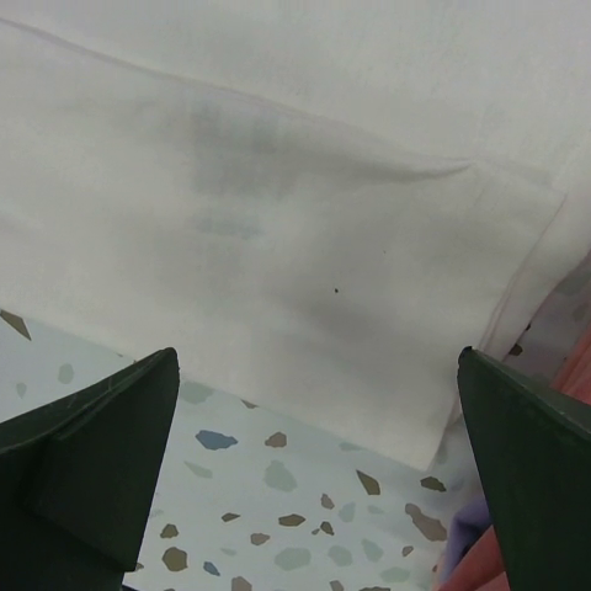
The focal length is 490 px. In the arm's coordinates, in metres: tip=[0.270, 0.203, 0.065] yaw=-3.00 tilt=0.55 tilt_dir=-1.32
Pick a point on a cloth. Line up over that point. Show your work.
Cloth: at (318, 265)
Spot straight below the gripper: (327, 302)
Error right in the image ≈ -0.004 m
Error up in the image ≈ 0.016 m
Image right, in the arm's axes = (cos(yaw), sin(yaw)) = (cos(-3.00), sin(-3.00)) = (-0.990, -0.141)
Image up, in the arm's axes = (-sin(yaw), cos(yaw)) = (0.141, -0.990)
Move = error right × image right + error up × image up = -0.004 × (-0.990, -0.141) + 0.016 × (0.141, -0.990) = (0.006, -0.015) m
Goal = tip + move = (0.270, 0.203) + (0.006, -0.015) = (0.276, 0.188) m
Distance to move = √(0.006² + (-0.015)²) = 0.016 m
Lined up before moving (within 0.02 m)? 0.016 < 0.02, so yes
